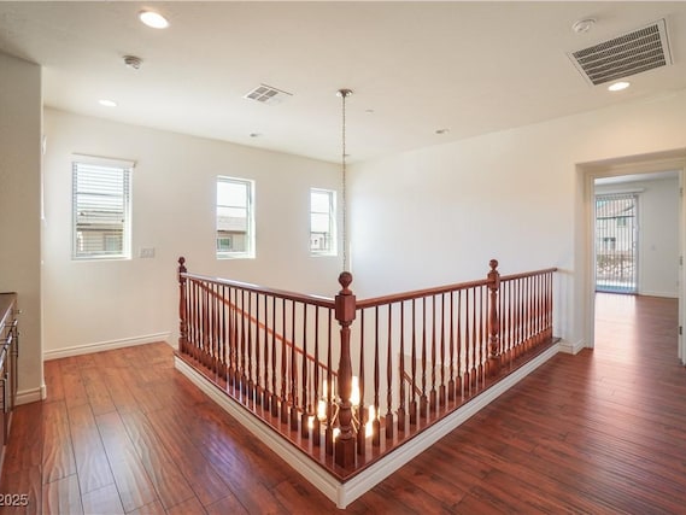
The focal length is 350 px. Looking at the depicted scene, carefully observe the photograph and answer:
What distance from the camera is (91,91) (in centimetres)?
341

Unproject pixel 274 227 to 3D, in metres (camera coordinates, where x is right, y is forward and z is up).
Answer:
(-1.13, 5.77, 0.50)

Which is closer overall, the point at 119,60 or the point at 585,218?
the point at 119,60

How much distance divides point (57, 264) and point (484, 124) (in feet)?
17.2

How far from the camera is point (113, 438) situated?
238 cm

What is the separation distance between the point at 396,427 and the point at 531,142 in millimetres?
3849

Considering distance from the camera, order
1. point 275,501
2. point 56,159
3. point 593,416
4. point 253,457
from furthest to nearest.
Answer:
1. point 56,159
2. point 593,416
3. point 253,457
4. point 275,501

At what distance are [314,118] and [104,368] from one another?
3537mm

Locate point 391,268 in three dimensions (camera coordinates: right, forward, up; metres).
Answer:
(0.83, 6.07, -0.19)

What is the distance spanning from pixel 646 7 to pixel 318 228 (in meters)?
5.09

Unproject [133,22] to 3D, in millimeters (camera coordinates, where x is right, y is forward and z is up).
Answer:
(-1393, 2347, 1561)

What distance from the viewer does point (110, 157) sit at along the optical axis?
424 cm

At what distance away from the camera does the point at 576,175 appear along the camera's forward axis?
13.4ft

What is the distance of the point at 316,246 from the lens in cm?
652

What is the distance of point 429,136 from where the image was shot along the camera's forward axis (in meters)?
4.90

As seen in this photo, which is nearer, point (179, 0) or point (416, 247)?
point (179, 0)

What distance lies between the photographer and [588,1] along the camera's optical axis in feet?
7.04

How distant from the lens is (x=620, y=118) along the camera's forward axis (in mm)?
3694

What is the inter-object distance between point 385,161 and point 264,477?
203 inches

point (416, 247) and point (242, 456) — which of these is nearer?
point (242, 456)

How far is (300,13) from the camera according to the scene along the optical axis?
225 centimetres

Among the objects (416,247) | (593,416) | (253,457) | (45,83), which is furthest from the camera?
(416,247)

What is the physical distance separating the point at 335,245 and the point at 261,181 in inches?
76.5
